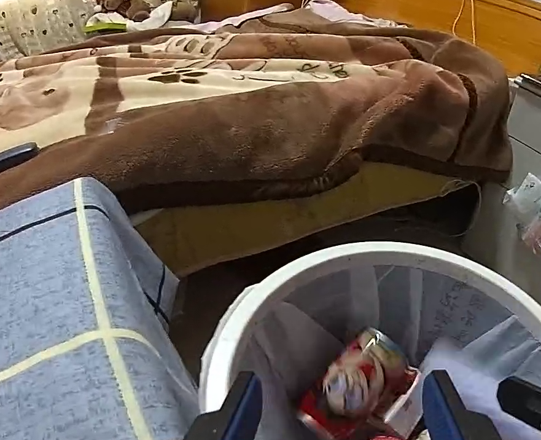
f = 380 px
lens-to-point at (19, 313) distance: 8.6 inches
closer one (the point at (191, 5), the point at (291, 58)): the point at (291, 58)
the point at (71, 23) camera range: 77.9 inches
